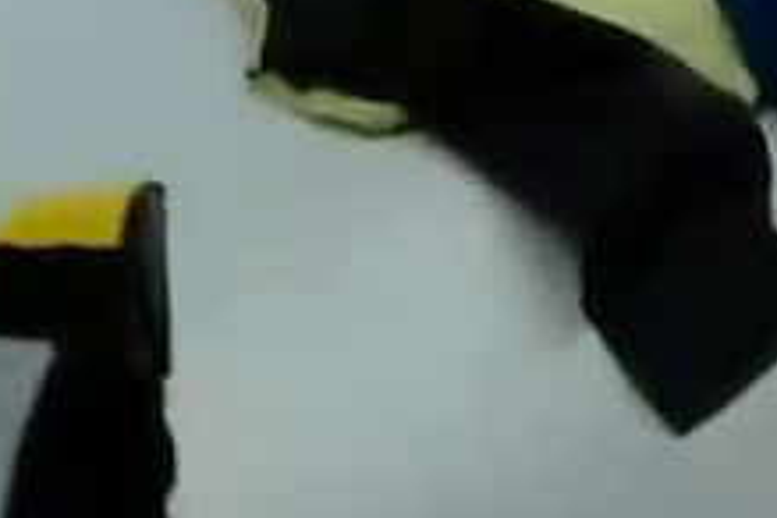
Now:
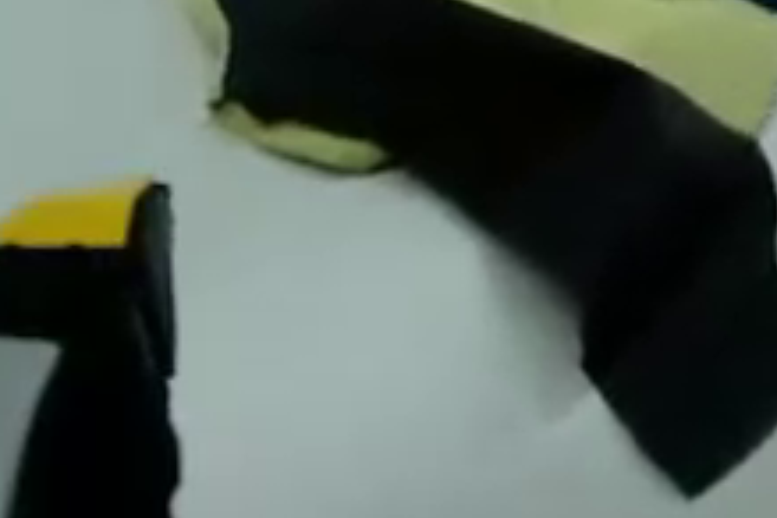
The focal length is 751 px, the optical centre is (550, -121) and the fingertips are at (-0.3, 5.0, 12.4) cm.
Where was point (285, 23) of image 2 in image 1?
[318, 0]
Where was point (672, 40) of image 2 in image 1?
[675, 15]
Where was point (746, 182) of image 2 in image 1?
[740, 143]
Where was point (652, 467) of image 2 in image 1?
[645, 406]
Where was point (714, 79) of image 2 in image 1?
[714, 50]
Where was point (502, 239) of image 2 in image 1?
[513, 194]
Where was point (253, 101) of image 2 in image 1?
[288, 70]
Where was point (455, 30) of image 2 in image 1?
[475, 4]
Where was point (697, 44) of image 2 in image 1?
[698, 19]
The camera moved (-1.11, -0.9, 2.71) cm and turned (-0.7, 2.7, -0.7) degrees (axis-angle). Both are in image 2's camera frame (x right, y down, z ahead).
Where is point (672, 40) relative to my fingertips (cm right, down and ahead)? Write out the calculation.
Match in image 1: (675, 15)
Lens distortion: small
Corrected for the turn = (675, 15) rotated by (0.7, -2.7, 0.7) degrees = (637, 6)
Parallax in x = 637 - 672 = -35 px
Pixels from centre = 637 - 550 = 87 px
Depth = (focal length × move right - pixels from centre × move ahead) / parallax = (751 × (-1.11) - 87 × 2.71) / (-35) = (-833.61 - 235.77) / (-35) = -1069.38 / (-35) = 30.6 cm
Right of the camera ≈ 5.1 cm
Down from the camera ≈ 6.7 cm
From the fingertips = (right, down, depth) - fingertips = (5.1, 6.7, 30.6) - (-0.3, 5.0, 12.4) = (5.4, 1.7, 18.2) cm
If I closed now, would that point be between the fingertips? no
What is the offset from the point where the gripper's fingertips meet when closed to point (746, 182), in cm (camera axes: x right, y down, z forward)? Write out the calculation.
Match in image 1: (740, 143)
Lens distortion: too large to triangulate
Depth ≈ 23.9 cm
Right of the camera ≈ 6.8 cm
Down from the camera ≈ 10.5 cm
From the fingertips = (right, down, depth) - fingertips = (6.8, 10.5, 23.9) - (-0.3, 5.0, 12.4) = (7.1, 5.5, 11.5) cm
If I closed now, would that point be between the fingertips? no
